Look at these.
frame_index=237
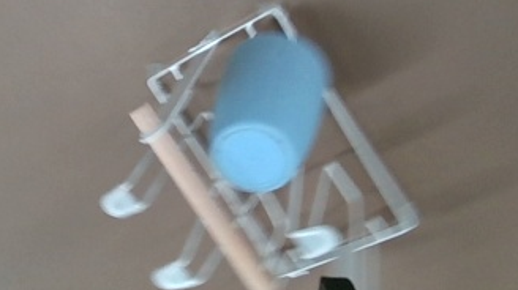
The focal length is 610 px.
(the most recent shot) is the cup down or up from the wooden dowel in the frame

up

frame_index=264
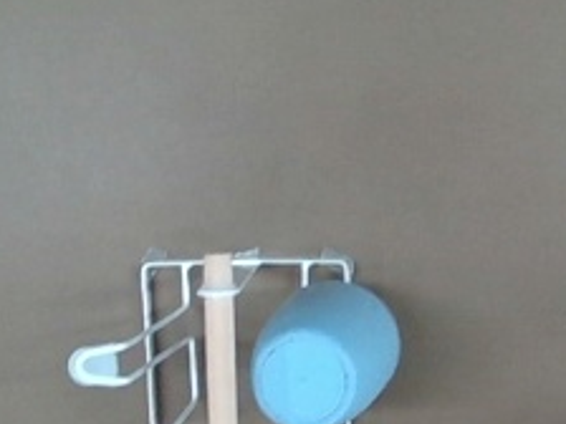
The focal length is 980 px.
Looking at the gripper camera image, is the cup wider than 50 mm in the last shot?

Yes

